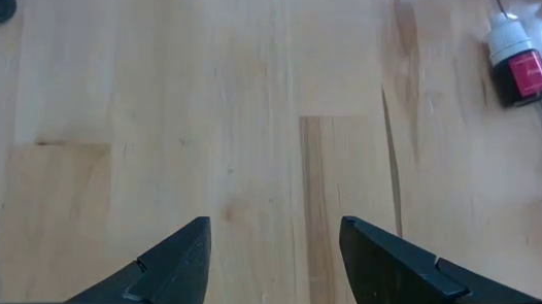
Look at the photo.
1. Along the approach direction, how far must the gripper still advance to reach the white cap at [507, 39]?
8.3 centimeters ahead.
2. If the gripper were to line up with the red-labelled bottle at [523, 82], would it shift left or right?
I'd say right.
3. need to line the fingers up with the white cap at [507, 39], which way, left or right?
I'd say right.
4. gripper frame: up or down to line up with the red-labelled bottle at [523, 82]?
It's up in the gripper's frame.
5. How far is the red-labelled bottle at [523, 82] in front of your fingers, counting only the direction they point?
Around 7.0 centimeters to go.
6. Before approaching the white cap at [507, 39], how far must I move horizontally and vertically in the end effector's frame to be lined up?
You'd move 11.7 centimeters right and 6.2 centimeters up.
